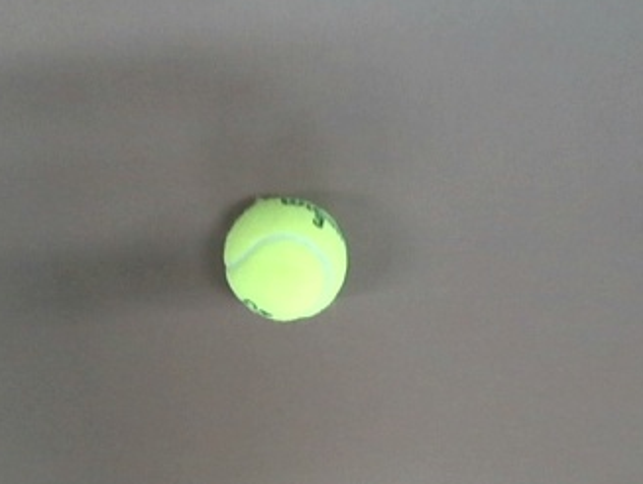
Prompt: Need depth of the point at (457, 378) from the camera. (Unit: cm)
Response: The camera is 48.6 cm from the point at (457, 378).

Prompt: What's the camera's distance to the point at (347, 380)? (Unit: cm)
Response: Depth: 48.3 cm.

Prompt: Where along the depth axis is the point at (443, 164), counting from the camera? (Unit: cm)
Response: 44.0 cm from the camera.

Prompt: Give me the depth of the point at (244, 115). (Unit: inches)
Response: 16.8 in or so.

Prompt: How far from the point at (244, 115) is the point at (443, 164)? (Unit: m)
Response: ~0.116 m

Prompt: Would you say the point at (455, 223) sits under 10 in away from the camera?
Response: no

